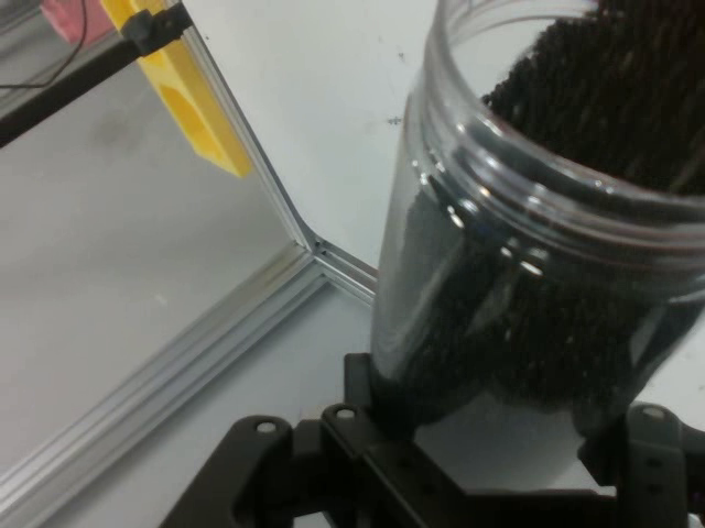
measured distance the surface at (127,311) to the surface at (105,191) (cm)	34.2
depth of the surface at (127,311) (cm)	106.1
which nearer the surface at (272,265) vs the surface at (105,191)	surface at (272,265)
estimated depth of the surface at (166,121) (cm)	143.4
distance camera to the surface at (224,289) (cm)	105.9
